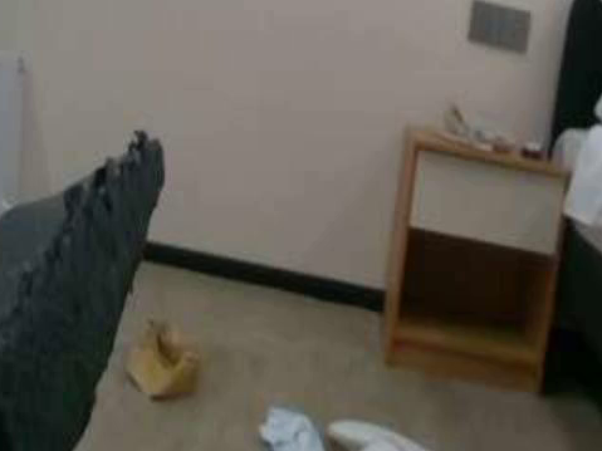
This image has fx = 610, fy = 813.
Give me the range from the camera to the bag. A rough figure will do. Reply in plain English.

The depth is 1.2 m.

